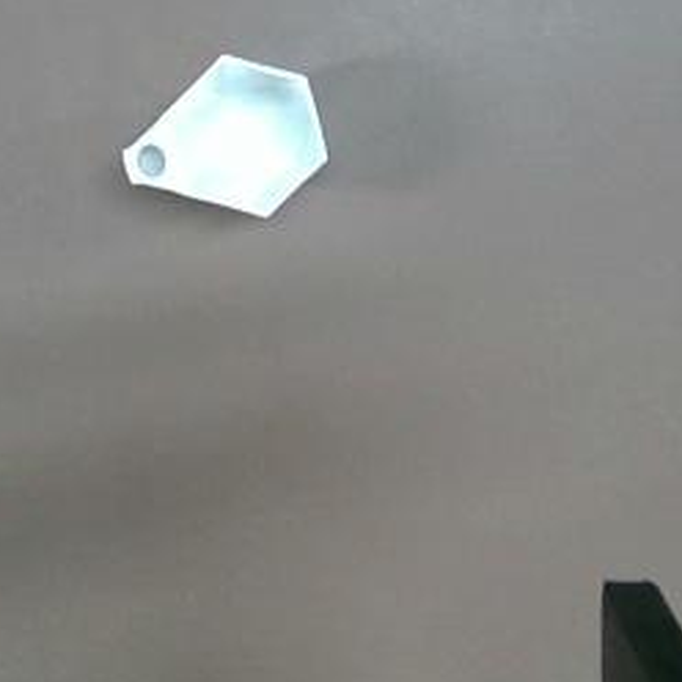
Seen from the camera, the cup lies at a depth of 58.1cm.
From the image, the width of the cup is estimated at 9.2cm.
